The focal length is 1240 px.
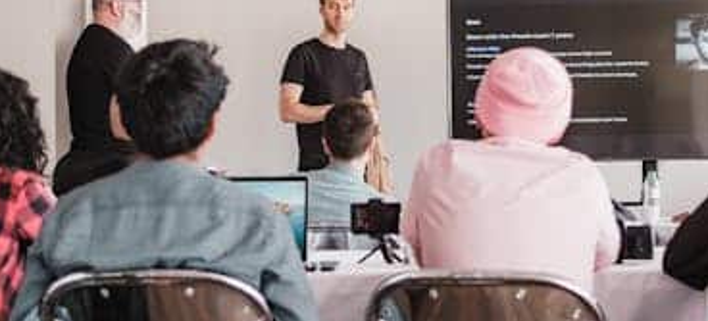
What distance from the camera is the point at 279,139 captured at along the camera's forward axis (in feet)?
32.1

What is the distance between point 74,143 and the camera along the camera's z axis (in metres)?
5.08

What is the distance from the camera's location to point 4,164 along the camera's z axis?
2353mm

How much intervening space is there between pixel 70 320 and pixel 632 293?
1.10m

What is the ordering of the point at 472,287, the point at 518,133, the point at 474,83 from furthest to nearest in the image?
the point at 474,83 → the point at 518,133 → the point at 472,287

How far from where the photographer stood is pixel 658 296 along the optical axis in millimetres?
2453

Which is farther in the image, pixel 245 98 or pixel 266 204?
pixel 245 98

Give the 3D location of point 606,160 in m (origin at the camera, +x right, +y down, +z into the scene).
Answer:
(1.88, 0.00, 9.16)

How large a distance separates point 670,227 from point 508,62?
1.92 m

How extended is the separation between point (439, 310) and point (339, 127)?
1938mm

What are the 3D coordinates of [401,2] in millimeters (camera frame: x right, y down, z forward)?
(368, -1228, 9640)

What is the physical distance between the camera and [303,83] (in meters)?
6.13

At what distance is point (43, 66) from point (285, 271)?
8.37m

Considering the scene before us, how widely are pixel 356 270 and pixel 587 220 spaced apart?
67 cm

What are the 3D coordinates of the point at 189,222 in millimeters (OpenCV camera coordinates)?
(-261, 98, 1987)

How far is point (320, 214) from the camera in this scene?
12.7 ft

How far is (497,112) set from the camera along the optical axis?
2344 mm

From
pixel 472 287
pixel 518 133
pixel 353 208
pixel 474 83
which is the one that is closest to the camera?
pixel 472 287

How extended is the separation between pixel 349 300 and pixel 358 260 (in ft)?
2.17

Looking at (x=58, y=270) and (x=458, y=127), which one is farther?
(x=458, y=127)

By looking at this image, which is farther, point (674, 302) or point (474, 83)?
point (474, 83)

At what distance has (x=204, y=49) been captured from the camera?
211 centimetres

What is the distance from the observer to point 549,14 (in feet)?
29.7
